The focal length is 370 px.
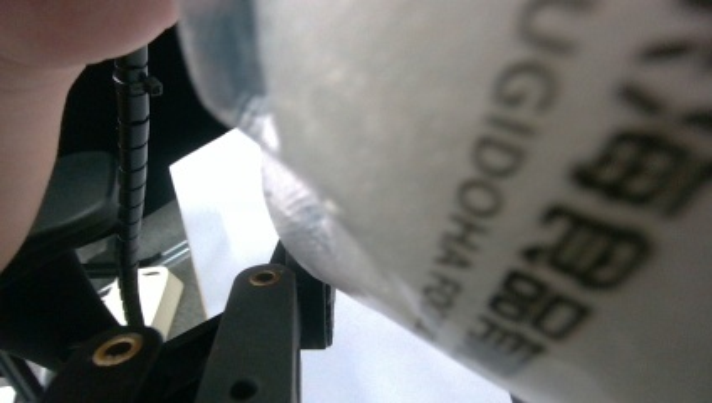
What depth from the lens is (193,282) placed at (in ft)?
3.824

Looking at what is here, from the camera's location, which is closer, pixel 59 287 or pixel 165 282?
pixel 59 287

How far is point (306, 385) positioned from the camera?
210mm

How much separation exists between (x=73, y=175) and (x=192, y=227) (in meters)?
0.095

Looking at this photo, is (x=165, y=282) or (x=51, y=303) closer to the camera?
(x=51, y=303)

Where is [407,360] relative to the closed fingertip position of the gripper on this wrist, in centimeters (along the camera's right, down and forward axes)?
(2.0, 8.2, 9.1)

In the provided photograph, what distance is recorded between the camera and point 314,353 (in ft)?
0.723

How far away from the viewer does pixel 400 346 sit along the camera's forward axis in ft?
0.683

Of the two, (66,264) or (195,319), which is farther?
(195,319)

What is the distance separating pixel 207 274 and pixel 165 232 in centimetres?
117.7

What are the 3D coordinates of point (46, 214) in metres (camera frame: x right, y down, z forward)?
(-0.197, 0.008, 0.231)

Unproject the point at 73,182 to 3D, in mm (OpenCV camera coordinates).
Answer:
(-198, -13, 254)

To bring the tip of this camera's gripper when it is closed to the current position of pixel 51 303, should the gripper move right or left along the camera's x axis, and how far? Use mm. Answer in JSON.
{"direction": "left", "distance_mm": 249}

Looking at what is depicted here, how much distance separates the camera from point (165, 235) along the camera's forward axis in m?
1.299

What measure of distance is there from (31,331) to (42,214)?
0.126 meters

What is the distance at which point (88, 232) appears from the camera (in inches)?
9.30

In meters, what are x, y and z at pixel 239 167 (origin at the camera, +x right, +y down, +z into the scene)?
(-0.111, -0.033, 0.351)

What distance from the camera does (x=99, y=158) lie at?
0.904 feet

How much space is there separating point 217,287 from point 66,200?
0.115 m

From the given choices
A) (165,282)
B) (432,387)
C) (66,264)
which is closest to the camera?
(432,387)

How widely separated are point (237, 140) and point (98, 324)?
0.696 ft

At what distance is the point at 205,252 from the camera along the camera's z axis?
0.299 m

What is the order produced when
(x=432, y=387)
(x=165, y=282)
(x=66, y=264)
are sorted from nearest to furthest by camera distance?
(x=432, y=387)
(x=66, y=264)
(x=165, y=282)

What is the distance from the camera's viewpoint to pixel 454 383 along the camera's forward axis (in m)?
0.189

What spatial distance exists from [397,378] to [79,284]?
271 mm

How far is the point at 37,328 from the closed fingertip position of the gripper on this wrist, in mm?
331
